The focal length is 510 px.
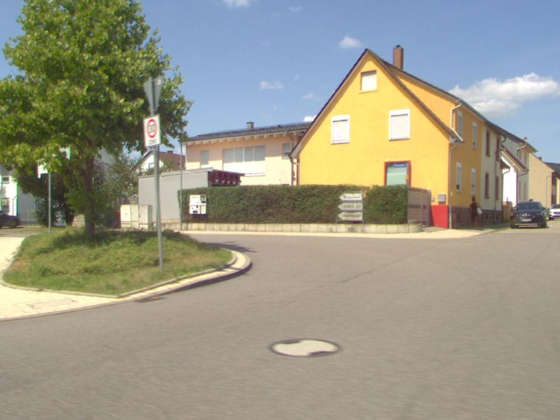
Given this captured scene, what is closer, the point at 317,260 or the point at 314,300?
the point at 314,300

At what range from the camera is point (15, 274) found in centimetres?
1138

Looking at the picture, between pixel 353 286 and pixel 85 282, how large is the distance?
5261 mm

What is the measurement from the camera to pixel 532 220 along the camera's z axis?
30810 mm

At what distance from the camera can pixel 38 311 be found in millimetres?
7973

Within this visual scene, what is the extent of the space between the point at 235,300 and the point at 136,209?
78.5 ft

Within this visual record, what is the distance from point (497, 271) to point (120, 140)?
11277 millimetres

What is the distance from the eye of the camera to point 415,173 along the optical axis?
27969 mm

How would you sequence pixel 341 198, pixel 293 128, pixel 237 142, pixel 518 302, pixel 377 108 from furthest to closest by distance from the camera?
pixel 237 142 → pixel 293 128 → pixel 377 108 → pixel 341 198 → pixel 518 302

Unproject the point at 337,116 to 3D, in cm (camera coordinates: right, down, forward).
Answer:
(339, -529, 3041)

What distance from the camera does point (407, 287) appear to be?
31.1ft

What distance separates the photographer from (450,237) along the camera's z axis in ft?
73.7

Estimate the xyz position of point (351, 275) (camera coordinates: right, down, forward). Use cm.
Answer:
(154, 137, 1123)

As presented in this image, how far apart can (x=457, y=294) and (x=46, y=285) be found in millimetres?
7654

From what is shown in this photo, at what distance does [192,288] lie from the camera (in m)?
9.70

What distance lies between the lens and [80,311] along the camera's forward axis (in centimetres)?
787

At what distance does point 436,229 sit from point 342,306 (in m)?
19.7

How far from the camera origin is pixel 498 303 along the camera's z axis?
311 inches

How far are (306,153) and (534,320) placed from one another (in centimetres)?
2524

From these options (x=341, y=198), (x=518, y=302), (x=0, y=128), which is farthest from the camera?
(x=341, y=198)

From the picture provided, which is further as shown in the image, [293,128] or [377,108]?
[293,128]

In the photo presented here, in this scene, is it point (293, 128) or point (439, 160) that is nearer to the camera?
point (439, 160)

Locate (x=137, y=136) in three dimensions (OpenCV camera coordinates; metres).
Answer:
(-4.00, -1.98, 13.97)
